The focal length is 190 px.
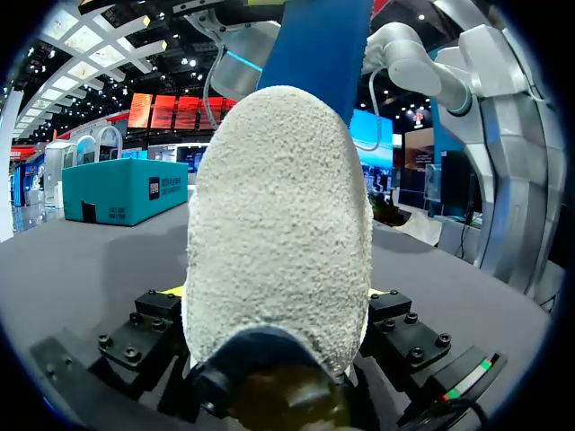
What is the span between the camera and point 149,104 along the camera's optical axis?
171.26 inches

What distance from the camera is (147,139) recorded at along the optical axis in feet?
15.19

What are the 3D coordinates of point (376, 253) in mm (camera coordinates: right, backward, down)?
(149, -266, 60)

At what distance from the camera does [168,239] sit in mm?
271

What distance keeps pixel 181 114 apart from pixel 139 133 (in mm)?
1569

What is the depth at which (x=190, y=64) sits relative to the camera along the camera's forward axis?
3.64 meters

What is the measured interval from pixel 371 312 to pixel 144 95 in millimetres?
7395

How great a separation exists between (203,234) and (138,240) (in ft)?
0.94

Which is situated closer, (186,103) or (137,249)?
(137,249)

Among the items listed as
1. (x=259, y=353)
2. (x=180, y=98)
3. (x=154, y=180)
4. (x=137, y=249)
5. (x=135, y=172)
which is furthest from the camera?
(x=180, y=98)

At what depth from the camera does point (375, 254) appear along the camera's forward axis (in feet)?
0.86

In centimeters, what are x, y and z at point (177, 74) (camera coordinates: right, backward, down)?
(-313.0, -390.9, -426.1)

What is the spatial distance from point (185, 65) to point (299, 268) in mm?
6254

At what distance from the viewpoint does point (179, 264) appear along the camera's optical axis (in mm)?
198

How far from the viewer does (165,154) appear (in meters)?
4.92

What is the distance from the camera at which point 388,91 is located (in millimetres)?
4469

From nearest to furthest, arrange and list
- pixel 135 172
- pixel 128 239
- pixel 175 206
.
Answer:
1. pixel 128 239
2. pixel 135 172
3. pixel 175 206

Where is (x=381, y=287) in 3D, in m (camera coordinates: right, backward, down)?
(0.107, -0.172, 0.078)

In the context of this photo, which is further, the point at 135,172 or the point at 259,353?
the point at 135,172

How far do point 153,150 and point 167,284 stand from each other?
638.1 centimetres

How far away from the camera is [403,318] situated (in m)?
0.06

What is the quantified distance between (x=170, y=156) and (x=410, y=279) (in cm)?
631.6

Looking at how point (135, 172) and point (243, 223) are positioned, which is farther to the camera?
point (135, 172)
